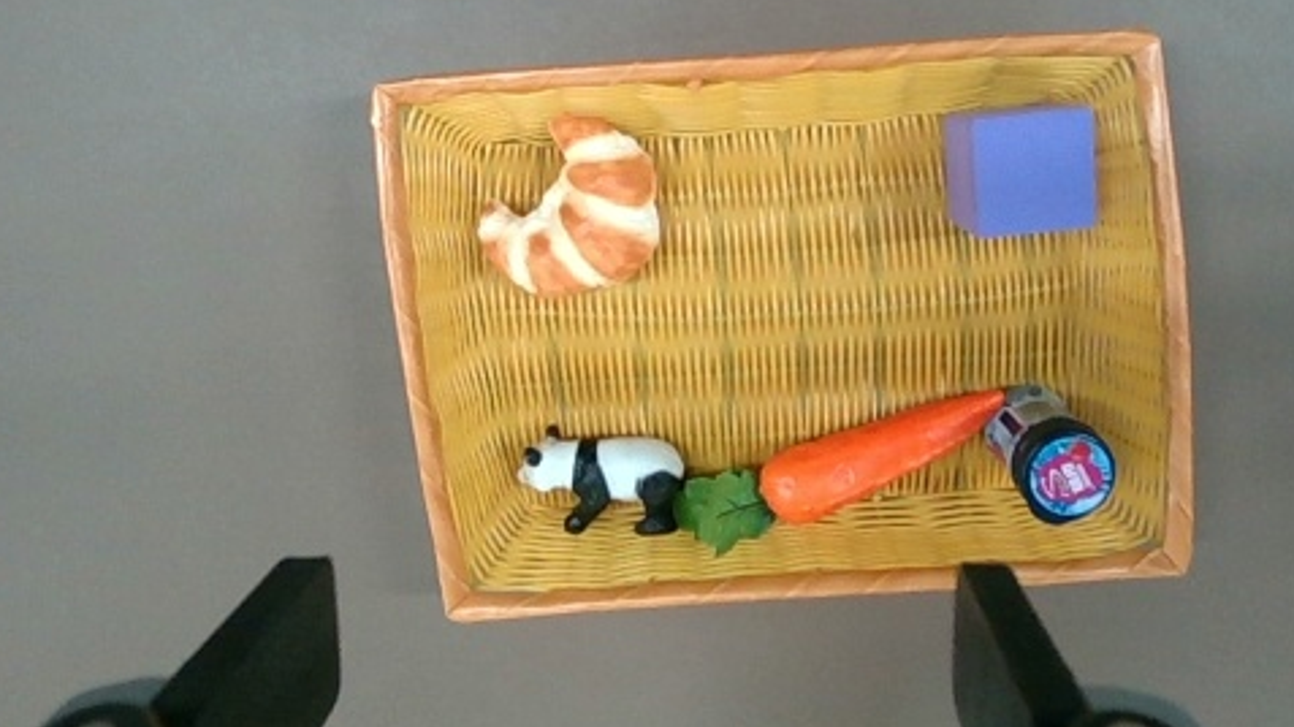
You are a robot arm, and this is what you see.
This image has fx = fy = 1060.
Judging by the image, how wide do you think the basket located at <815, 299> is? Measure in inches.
around 11 in

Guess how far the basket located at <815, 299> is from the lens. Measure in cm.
around 59 cm

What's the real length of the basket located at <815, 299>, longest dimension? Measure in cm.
around 40 cm

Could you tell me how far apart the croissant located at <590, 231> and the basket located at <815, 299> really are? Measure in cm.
around 14 cm

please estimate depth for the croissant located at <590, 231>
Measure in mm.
around 538 mm

